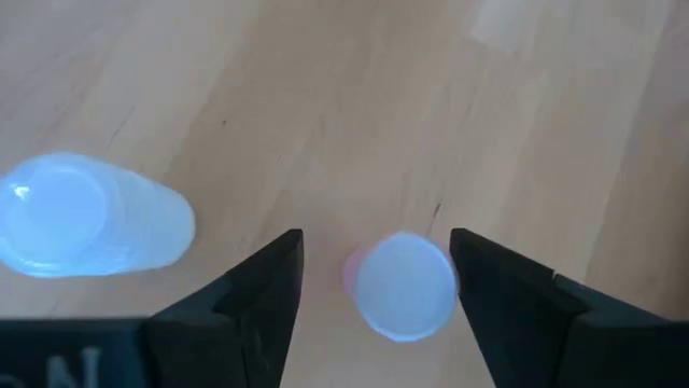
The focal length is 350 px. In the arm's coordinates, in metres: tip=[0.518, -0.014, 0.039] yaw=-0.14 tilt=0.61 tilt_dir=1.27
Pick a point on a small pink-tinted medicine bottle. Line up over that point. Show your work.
Small pink-tinted medicine bottle: pixel (401, 282)
Going straight down, the gripper lands at: (377, 249)
Error right in the image ≈ 0.001 m
Error up in the image ≈ -0.010 m
Image right, in the arm's axes = (cos(yaw), sin(yaw)) = (cos(-0.14), sin(-0.14)) = (0.990, -0.140)
Image up, in the arm's axes = (-sin(yaw), cos(yaw)) = (0.140, 0.990)
Move = error right × image right + error up × image up = 0.001 × (0.990, -0.140) + (-0.010) × (0.140, 0.990) = (0.000, -0.010) m
Goal = tip + move = (0.518, -0.014) + (0.000, -0.010) = (0.518, -0.024) m
Distance to move = √(0.000² + (-0.010)²) = 0.010 m
Already lined up (within 0.02 m)? 0.010 < 0.02, so yes
